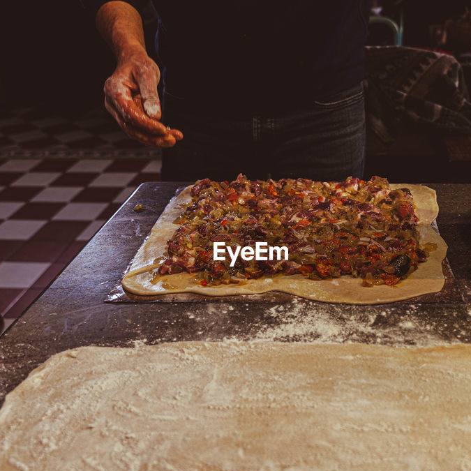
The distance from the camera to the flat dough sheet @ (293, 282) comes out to 84.5 cm.
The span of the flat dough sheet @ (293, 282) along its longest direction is 39.4 cm.
